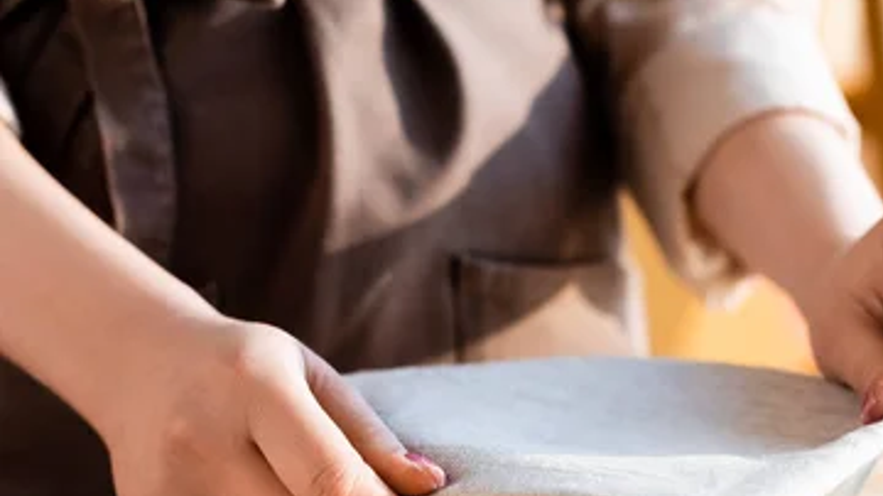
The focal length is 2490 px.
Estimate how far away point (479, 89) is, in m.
1.34
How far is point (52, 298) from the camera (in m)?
1.10
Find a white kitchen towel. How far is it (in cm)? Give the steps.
Position in the image: (634, 443)
Edges: (388, 423), (879, 457)
Span in the image = √((879 − 388)² + (457 − 423)²) = 492 px
Physical span ≈ 20.5 cm
Distance from the camera = focal length × physical span / span in the image = 2490 × 20.5 / 492 = 103.8 cm
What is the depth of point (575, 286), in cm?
141.6
